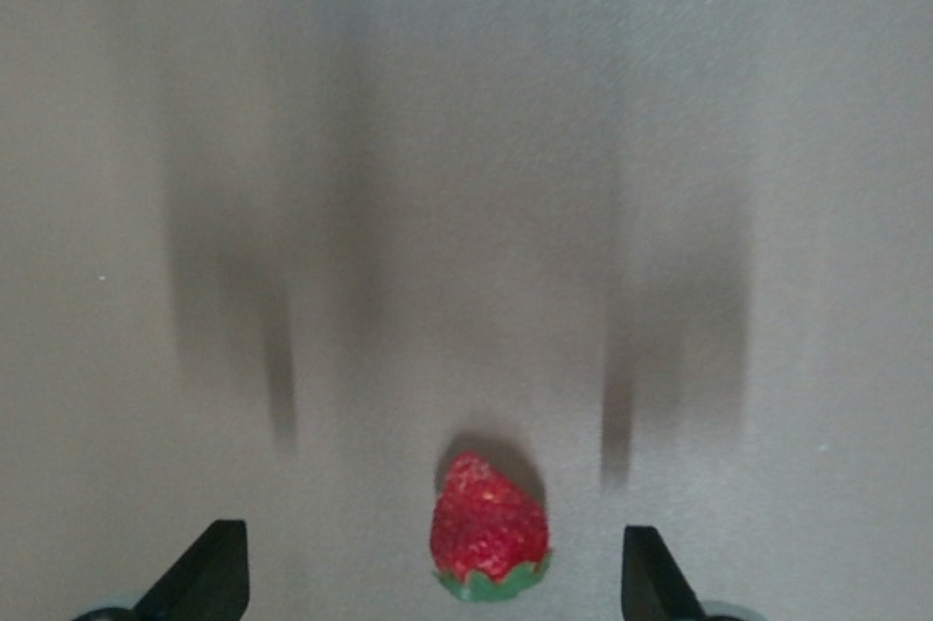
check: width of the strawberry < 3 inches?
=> Yes
